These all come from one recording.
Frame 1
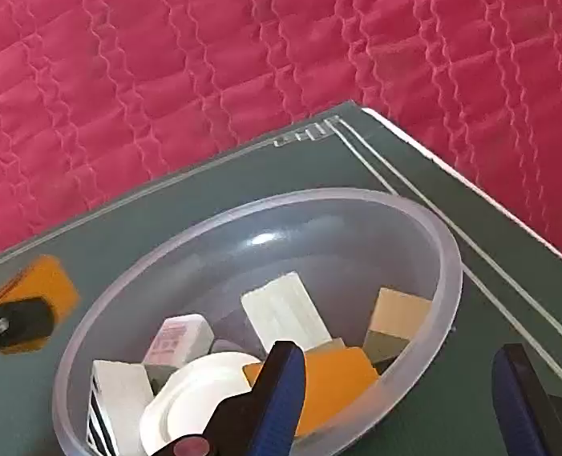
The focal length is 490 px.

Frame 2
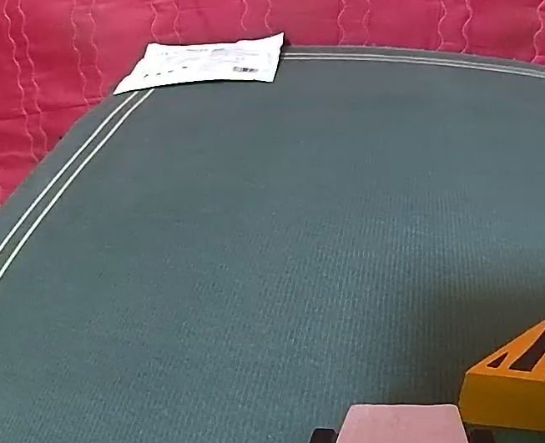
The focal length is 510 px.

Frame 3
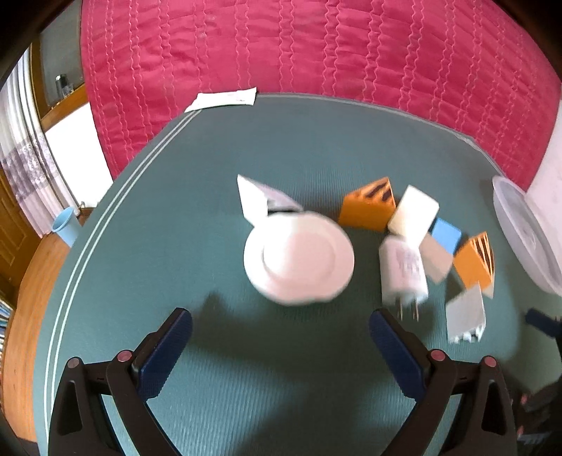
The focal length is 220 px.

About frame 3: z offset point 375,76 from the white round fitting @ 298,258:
23.0 cm.
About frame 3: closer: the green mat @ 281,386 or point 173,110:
The green mat @ 281,386.
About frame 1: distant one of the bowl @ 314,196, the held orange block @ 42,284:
The bowl.
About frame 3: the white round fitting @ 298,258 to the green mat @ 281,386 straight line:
7.6 cm.
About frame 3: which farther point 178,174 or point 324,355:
Point 178,174.
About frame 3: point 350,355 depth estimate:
11.2 cm.
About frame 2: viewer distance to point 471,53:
48.0 cm.
